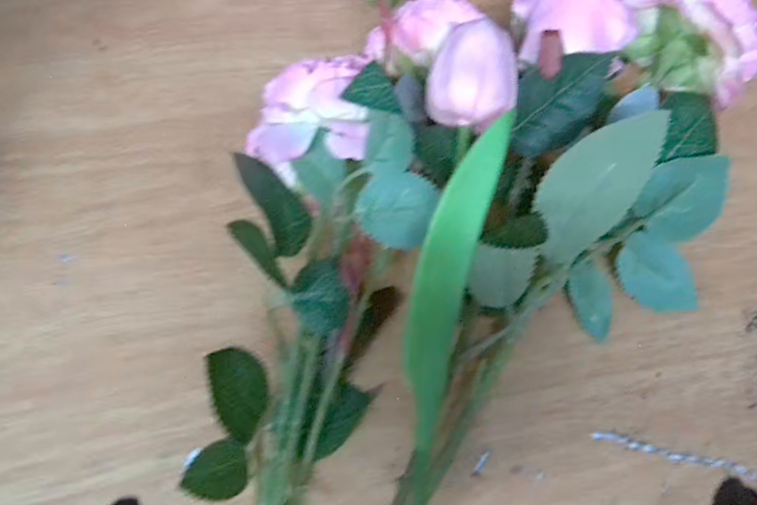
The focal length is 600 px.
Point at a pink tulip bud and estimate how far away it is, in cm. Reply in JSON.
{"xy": [472, 83], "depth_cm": 22.6}
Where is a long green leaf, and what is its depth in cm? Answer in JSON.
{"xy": [453, 231], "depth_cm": 20.1}
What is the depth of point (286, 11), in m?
0.36
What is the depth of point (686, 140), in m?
0.29
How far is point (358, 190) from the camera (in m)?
0.24
